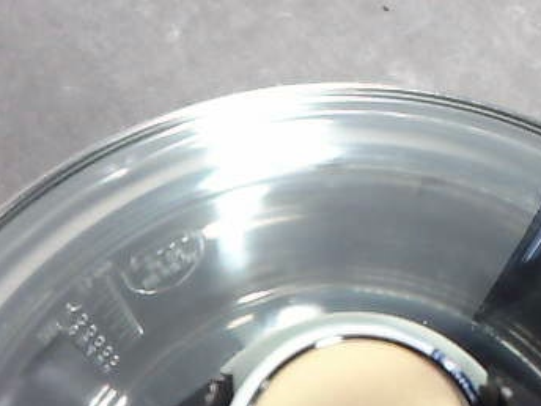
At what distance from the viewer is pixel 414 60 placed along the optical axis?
1.320ft

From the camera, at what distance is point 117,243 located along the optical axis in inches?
8.33

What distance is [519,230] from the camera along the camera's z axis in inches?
8.30

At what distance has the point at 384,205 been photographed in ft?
0.719

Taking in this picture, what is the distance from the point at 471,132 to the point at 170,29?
0.254 metres

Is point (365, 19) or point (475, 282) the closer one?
point (475, 282)

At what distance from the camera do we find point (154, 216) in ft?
0.705

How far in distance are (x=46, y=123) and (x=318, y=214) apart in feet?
0.739

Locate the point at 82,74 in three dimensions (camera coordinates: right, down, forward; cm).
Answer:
(-10.2, -7.0, 41.4)

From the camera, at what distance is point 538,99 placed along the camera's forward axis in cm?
38.1

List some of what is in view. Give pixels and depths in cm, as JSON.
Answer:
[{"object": "lid", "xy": [313, 233], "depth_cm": 22.3}]

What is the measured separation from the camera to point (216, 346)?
0.221 metres

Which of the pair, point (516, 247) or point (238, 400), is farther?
point (516, 247)

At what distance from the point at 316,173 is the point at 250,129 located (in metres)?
0.024

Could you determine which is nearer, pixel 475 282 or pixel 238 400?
pixel 238 400

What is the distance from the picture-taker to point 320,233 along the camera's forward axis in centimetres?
22.3

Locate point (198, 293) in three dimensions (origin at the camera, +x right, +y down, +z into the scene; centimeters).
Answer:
(-2.2, 2.8, 22.1)

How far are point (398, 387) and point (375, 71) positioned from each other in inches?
12.34
